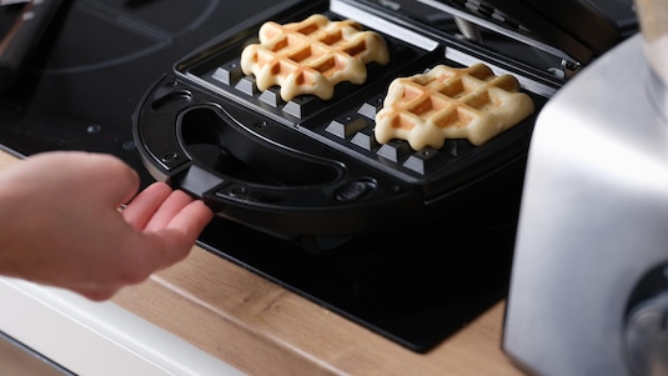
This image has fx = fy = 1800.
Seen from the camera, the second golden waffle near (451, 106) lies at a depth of 104.4 cm.
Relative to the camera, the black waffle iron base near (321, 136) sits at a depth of 104.8 cm.
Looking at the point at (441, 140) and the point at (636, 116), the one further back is the point at (441, 140).
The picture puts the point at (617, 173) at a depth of 85.9 cm.
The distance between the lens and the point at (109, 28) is 130.0 cm.
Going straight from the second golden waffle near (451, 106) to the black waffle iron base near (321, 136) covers 7.8 cm.
